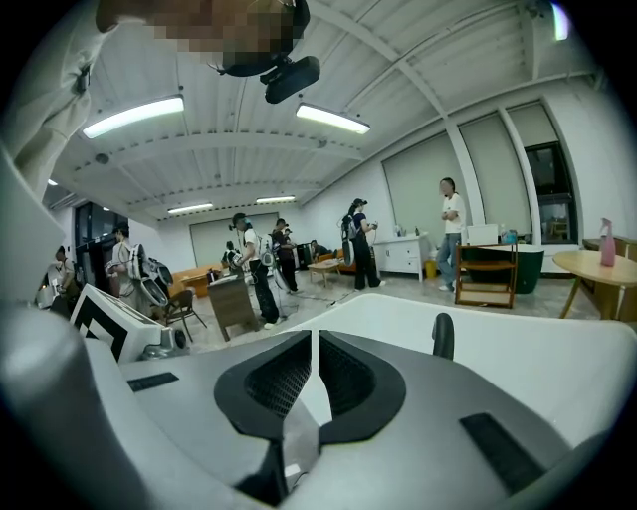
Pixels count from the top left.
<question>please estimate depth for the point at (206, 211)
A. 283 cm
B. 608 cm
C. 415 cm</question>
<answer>C</answer>
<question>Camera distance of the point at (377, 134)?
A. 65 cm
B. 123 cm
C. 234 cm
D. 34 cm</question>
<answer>C</answer>
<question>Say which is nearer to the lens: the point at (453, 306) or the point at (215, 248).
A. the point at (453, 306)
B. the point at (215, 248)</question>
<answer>A</answer>
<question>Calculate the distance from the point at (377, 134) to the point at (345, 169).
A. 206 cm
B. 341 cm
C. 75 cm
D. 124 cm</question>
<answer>D</answer>
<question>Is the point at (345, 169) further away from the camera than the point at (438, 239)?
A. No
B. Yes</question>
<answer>B</answer>
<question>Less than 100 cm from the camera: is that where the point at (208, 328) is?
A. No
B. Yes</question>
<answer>A</answer>
